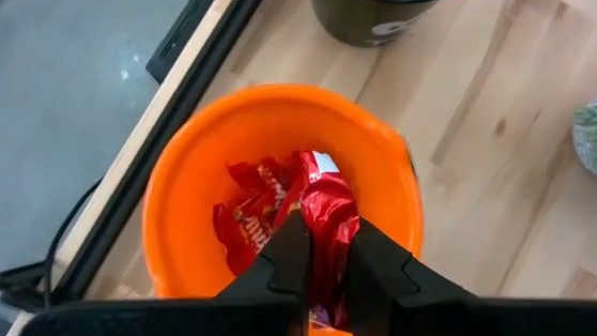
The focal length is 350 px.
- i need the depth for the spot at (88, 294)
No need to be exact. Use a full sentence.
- From the lens, the spot at (88, 294) is about 0.32 m away.
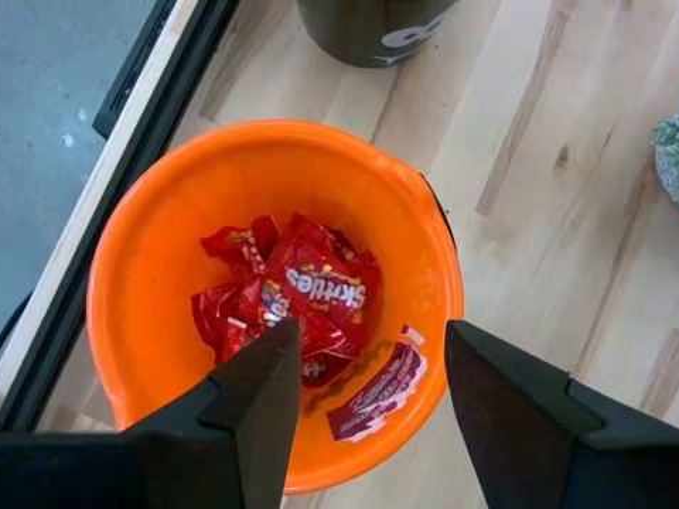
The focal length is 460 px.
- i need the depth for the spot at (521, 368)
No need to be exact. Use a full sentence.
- From the lens, the spot at (521, 368) is about 0.08 m away.
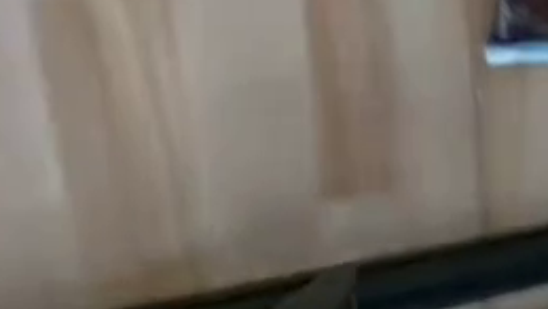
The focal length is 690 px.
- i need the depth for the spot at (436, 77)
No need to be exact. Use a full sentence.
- From the lens, the spot at (436, 77) is about 0.26 m away.
